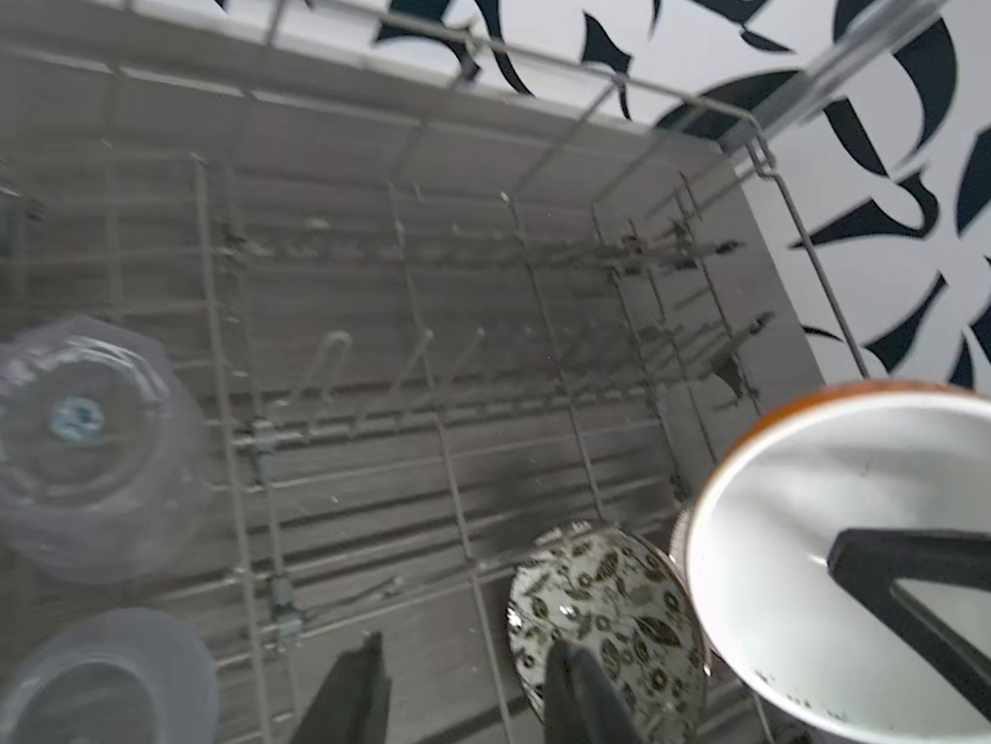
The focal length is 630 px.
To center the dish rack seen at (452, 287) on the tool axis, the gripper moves 1 mm left and 103 mm down.
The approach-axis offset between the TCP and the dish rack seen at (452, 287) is 385 mm.
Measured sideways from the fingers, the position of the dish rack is 1 mm left.
